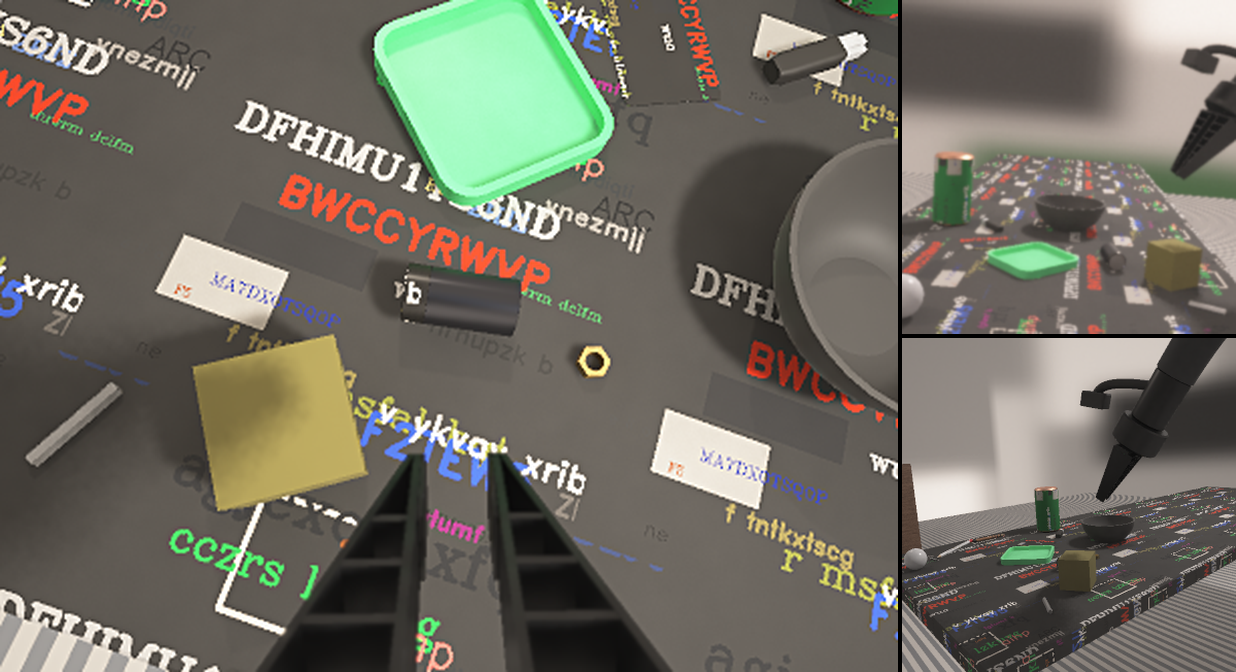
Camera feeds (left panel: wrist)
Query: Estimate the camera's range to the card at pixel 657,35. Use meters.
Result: Looks like 0.342 m.
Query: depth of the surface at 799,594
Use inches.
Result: It's about 11.1 in away.
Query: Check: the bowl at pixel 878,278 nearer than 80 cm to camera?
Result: Yes.
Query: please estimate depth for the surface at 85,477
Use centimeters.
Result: About 26.2 cm.
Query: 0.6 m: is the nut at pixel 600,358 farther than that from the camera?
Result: No.
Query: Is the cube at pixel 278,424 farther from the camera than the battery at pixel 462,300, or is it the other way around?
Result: The battery, it's more distant.
